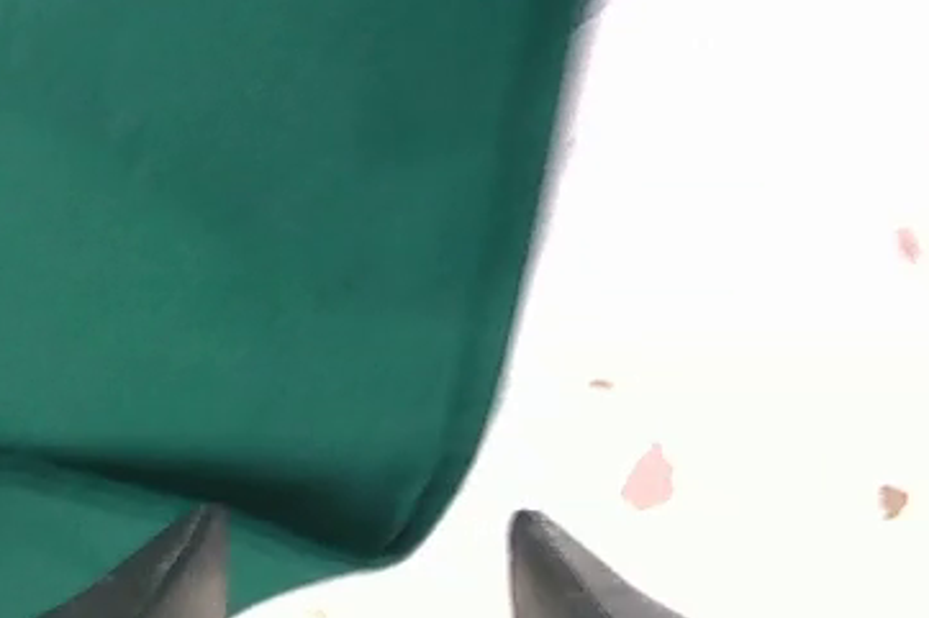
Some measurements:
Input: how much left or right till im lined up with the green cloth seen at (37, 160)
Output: 0.059 meters to the left
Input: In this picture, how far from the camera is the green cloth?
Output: 0.180 meters
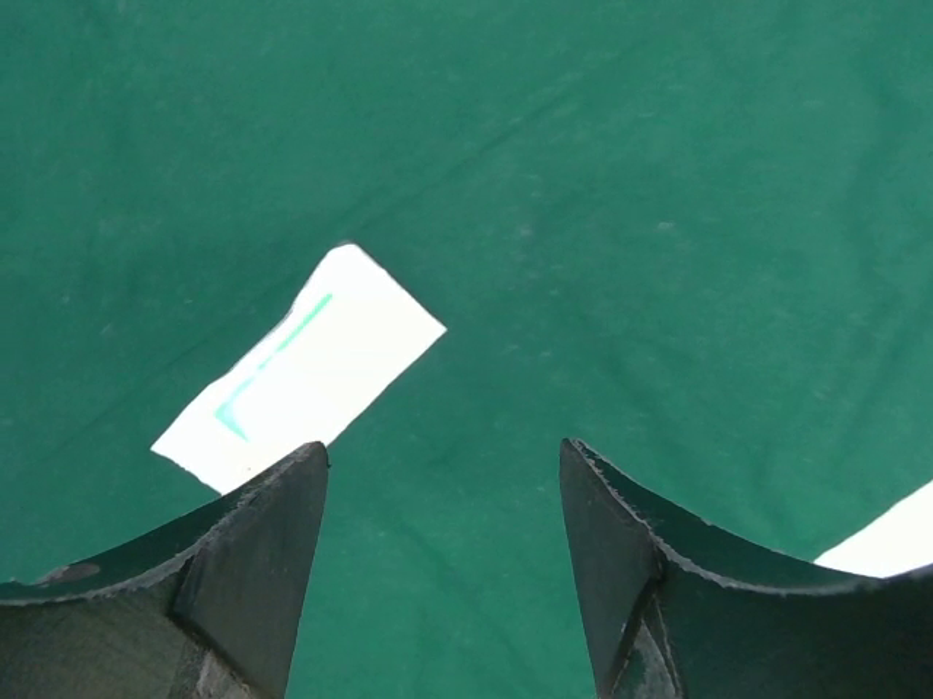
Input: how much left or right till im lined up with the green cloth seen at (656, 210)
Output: 0.091 meters to the right
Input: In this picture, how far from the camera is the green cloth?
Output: 0.256 meters
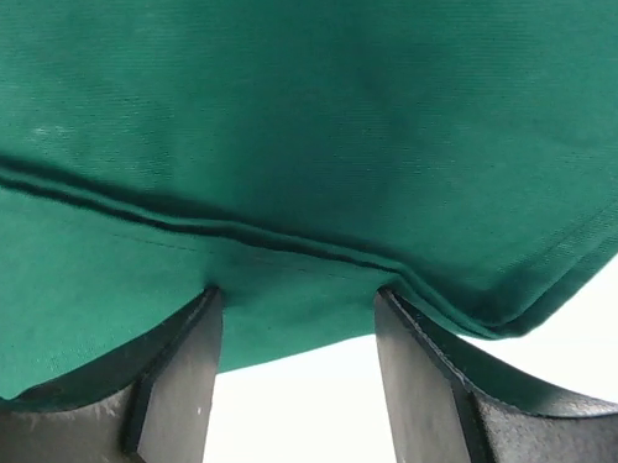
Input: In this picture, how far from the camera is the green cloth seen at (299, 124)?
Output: 0.123 meters
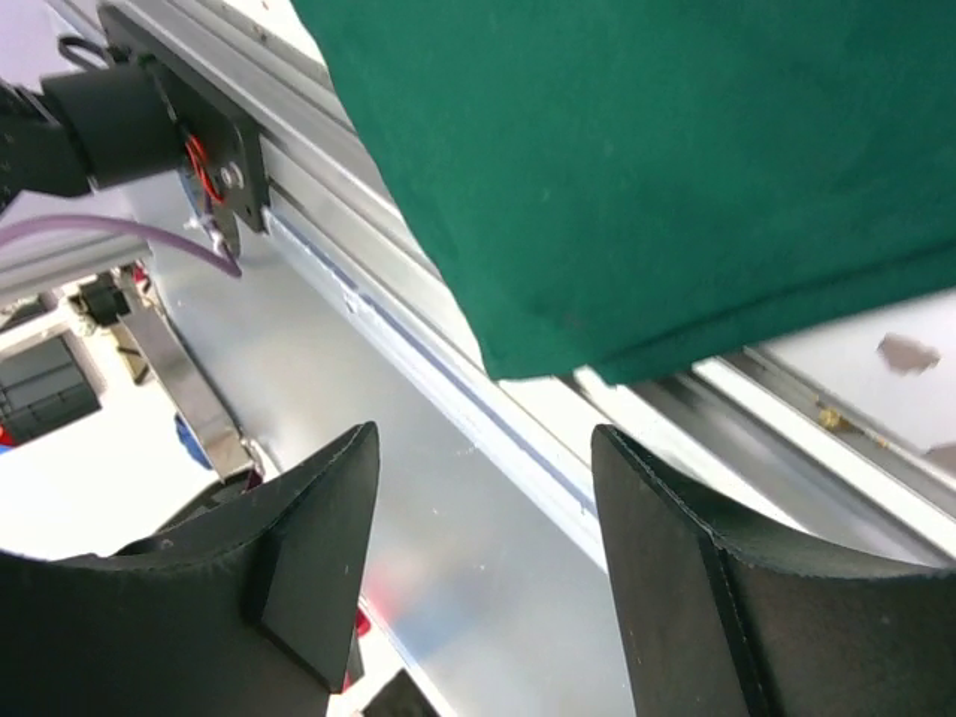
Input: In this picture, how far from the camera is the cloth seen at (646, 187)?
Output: 0.140 meters
